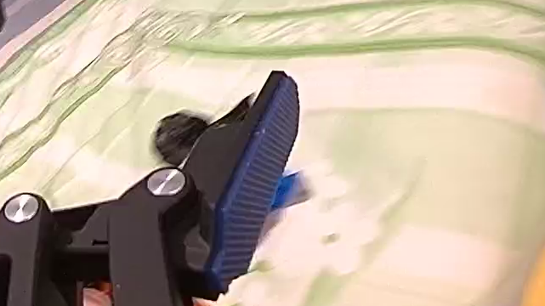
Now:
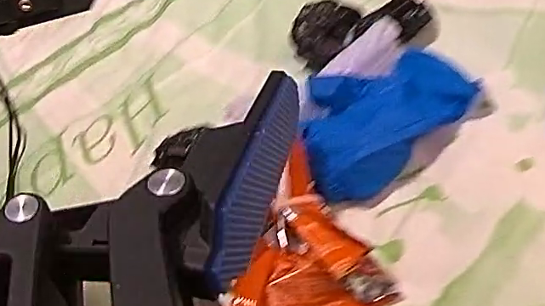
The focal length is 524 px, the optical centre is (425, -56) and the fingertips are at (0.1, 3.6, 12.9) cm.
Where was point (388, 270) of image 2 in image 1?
out of view
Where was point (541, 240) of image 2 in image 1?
[341, 297]
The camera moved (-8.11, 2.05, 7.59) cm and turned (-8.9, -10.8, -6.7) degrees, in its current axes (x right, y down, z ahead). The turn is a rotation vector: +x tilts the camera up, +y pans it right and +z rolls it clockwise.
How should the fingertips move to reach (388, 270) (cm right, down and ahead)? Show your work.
Match in image 1: out of view, so can't triangulate
Depth ≈ 24.5 cm
Right of the camera ≈ -2.0 cm
Down from the camera ≈ 17.8 cm
From the fingertips = (right, down, depth) − fingertips = (-2.0, 17.8, 24.5) − (0.1, 3.6, 12.9) = (-2.1, 14.2, 11.6) cm
Between the fingers? no
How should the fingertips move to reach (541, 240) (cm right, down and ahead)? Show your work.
Match in image 1: (341, 297)
Lens distortion: too large to triangulate
Depth ≈ 23.8 cm
Right of the camera ≈ 6.1 cm
Down from the camera ≈ 15.5 cm
From the fingertips = (right, down, depth) − fingertips = (6.1, 15.5, 23.8) − (0.1, 3.6, 12.9) = (6.0, 11.9, 10.9) cm
Between the fingers? no
